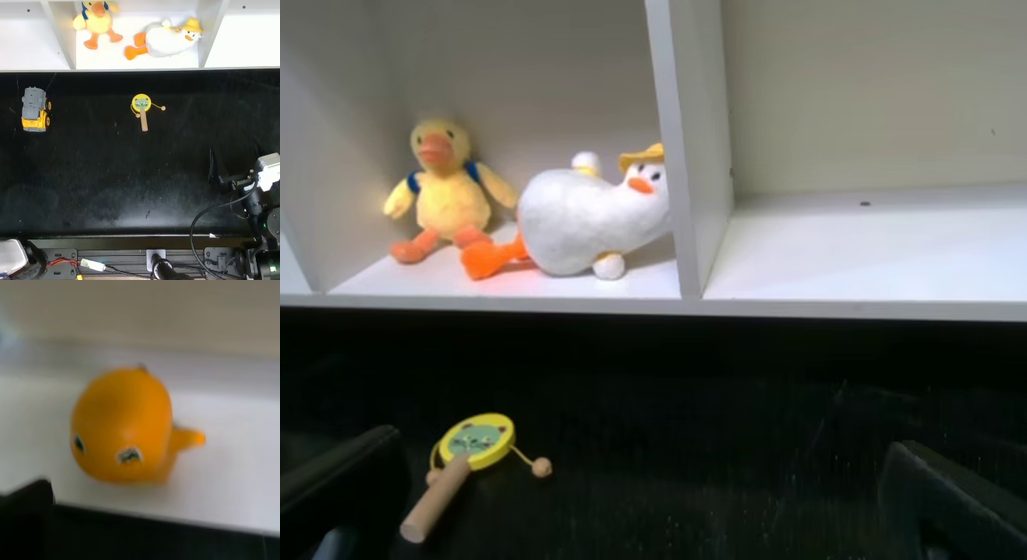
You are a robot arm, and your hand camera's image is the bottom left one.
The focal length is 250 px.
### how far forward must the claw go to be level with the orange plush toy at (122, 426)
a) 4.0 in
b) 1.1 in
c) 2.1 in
c

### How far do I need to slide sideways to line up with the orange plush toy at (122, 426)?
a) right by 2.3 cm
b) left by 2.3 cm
b

